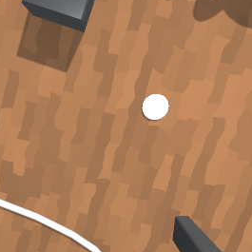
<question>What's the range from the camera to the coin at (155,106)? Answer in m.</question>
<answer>0.274 metres</answer>
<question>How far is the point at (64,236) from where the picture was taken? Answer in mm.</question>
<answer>284 millimetres</answer>
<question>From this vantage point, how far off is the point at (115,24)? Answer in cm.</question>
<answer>26.4 centimetres</answer>
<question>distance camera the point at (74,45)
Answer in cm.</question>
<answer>26.3 centimetres</answer>
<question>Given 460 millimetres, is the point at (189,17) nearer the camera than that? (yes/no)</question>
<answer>yes</answer>
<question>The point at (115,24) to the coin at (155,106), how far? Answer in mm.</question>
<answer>74 millimetres</answer>
